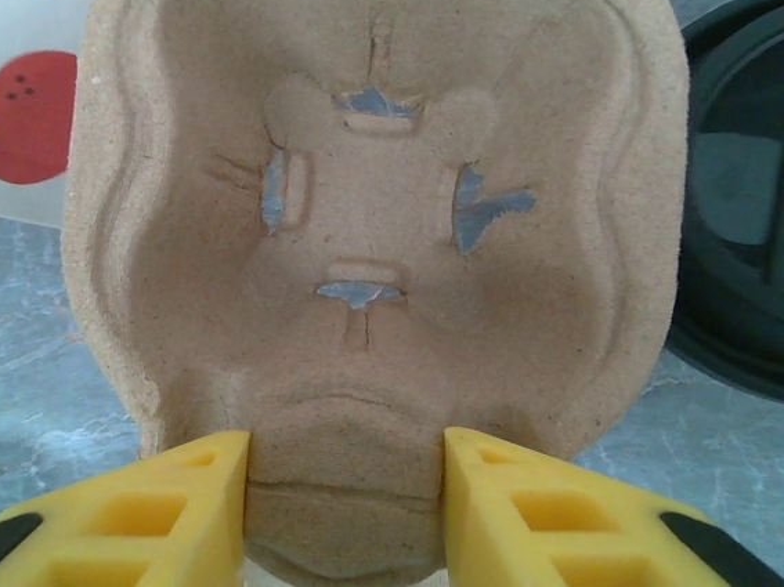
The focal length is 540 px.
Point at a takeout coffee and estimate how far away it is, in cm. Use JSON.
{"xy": [736, 200], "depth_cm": 10.1}
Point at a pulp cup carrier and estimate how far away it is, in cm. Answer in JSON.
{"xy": [369, 200], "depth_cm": 13.8}
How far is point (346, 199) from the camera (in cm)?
13.9
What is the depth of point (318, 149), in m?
0.14
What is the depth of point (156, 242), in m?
0.10
